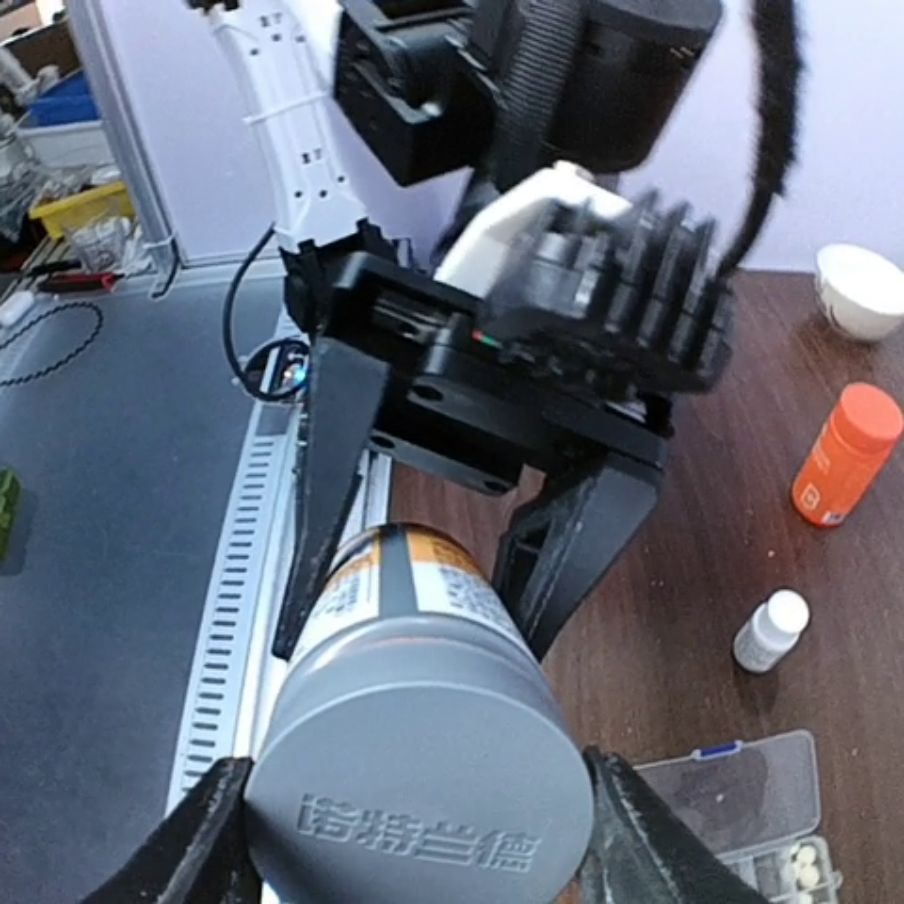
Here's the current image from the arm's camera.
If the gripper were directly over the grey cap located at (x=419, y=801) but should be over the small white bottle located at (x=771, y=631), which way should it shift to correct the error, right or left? right
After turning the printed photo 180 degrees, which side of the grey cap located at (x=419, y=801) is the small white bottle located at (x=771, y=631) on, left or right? left
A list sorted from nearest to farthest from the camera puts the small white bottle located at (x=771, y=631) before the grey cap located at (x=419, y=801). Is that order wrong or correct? wrong
